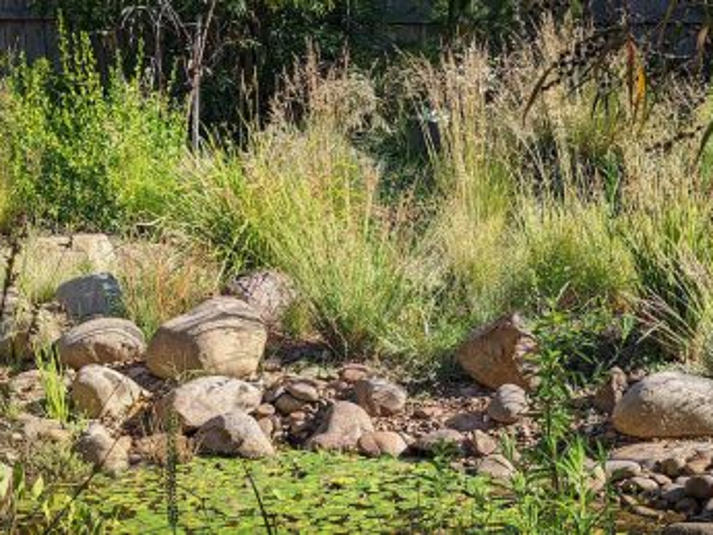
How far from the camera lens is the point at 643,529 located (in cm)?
378

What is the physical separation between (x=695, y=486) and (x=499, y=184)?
3.49 metres

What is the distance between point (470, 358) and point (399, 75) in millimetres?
5369

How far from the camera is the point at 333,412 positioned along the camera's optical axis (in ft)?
15.8

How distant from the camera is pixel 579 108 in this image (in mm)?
8461

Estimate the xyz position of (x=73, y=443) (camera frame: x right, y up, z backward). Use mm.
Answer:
(-870, -542, -4673)

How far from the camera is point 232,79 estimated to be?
1029 cm

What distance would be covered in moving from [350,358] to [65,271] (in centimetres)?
163

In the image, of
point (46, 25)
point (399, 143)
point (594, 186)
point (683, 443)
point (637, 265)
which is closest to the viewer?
point (683, 443)

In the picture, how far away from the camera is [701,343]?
5.02 m

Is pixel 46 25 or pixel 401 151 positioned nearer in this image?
pixel 401 151

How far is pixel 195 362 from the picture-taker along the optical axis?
527 cm

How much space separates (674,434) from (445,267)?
1859 millimetres

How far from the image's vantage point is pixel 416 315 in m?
5.74

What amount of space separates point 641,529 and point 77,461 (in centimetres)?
165

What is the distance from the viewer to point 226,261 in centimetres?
635

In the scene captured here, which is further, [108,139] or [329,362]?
[108,139]

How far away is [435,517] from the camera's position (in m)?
3.68

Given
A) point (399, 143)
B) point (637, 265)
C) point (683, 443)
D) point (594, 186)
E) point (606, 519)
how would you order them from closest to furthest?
point (606, 519) → point (683, 443) → point (637, 265) → point (594, 186) → point (399, 143)

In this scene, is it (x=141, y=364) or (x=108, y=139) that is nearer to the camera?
(x=141, y=364)

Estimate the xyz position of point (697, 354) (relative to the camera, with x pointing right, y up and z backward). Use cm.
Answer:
(116, -30, -501)

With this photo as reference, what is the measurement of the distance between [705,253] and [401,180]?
11.7ft

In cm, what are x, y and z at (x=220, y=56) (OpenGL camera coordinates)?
(-93, 145, -1032)
